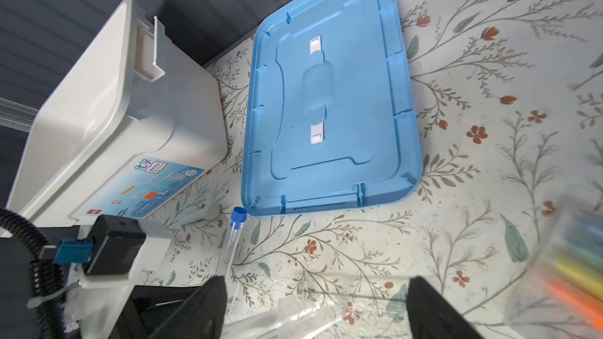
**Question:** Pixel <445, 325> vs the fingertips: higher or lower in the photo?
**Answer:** lower

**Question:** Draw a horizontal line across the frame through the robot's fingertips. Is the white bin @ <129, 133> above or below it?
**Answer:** above

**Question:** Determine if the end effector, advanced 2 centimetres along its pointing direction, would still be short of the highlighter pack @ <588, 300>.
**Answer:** yes

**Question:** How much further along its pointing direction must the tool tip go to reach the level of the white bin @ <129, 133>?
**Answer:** approximately 7.8 inches

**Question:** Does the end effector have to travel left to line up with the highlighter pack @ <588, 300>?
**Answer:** no

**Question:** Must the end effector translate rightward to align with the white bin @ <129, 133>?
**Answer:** no

